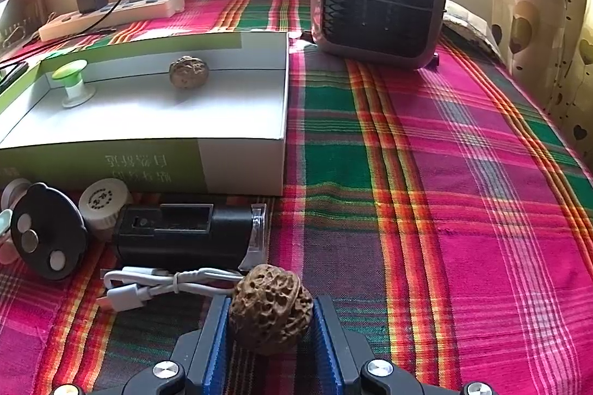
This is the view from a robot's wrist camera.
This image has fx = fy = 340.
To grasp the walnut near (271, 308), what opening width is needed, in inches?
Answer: ~1.1 inches
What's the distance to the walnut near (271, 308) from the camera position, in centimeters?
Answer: ~10.5 centimeters
